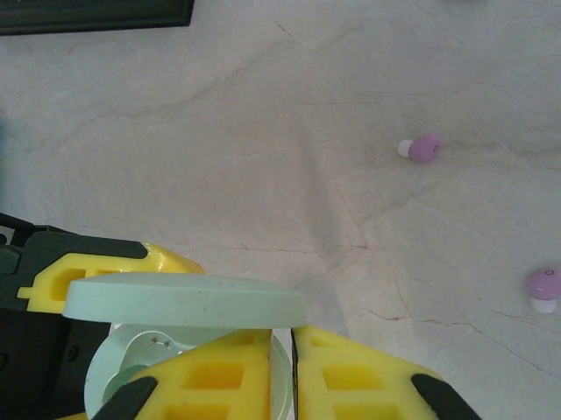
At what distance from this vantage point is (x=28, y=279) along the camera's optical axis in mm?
107

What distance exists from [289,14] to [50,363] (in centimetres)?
29.9

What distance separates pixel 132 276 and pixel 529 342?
24.0cm

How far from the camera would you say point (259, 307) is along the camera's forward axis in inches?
2.92

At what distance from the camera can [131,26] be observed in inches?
14.04

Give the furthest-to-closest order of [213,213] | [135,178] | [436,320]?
[135,178] → [213,213] → [436,320]

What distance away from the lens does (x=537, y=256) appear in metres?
0.215

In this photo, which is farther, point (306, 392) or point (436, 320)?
point (436, 320)

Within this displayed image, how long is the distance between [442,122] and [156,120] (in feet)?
0.836

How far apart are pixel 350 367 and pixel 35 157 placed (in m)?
0.450

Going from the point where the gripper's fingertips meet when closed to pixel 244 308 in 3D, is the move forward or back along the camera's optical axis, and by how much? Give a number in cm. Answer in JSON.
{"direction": "back", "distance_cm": 2.0}

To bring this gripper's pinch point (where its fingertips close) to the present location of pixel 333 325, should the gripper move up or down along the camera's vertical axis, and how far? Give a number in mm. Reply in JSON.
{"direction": "down", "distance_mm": 50}

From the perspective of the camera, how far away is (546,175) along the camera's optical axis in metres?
0.218

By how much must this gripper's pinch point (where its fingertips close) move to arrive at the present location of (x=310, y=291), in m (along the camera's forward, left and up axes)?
(0.172, -0.025, -0.027)

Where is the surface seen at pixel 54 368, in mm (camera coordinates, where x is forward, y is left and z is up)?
(130, 84, -60)

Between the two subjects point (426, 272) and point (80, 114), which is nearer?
point (426, 272)

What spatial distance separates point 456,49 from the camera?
24.5 centimetres

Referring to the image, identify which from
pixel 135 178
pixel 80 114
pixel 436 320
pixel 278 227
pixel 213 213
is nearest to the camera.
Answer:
pixel 436 320

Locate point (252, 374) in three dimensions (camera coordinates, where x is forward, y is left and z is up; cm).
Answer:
(6.4, 0.5, -3.1)

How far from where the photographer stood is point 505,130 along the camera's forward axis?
0.229 metres

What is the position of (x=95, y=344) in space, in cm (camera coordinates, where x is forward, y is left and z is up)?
(14.2, 7.5, -5.5)

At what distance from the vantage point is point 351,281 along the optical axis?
0.836 ft

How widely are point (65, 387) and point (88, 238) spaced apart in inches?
2.56

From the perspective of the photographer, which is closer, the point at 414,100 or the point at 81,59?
the point at 414,100

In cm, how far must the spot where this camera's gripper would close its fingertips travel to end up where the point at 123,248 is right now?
6.0

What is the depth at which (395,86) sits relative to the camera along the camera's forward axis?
0.845 ft

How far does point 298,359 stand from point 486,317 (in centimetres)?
20.5
